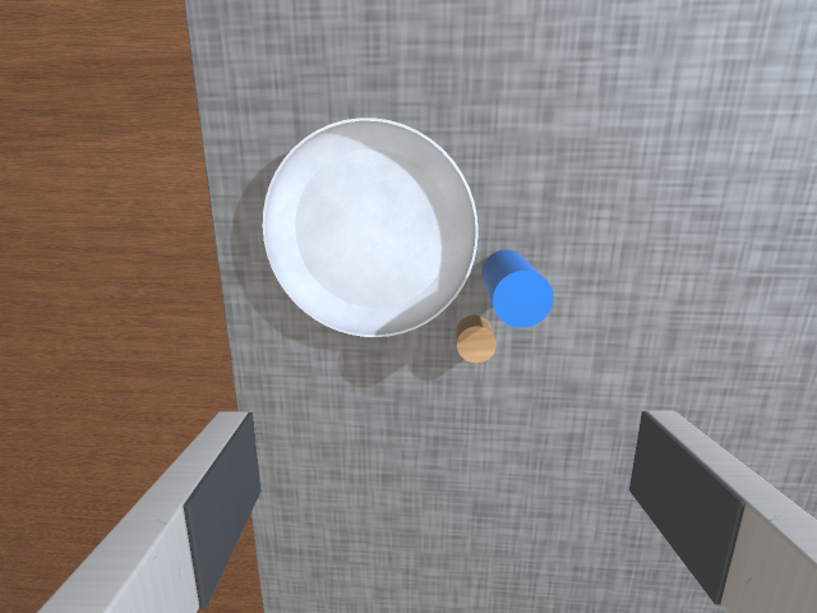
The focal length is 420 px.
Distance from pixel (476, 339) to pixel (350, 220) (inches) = 4.9
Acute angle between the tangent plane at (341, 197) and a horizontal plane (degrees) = 0
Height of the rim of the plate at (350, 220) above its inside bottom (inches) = 0.6
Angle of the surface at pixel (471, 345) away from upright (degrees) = 90
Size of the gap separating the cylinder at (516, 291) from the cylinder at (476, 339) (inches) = 0.8
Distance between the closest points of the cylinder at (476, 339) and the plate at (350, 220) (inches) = 0.8
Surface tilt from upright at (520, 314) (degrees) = 90
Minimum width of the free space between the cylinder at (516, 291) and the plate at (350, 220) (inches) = 0.4
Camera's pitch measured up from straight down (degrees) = 17
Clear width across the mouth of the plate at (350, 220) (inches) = 5.7
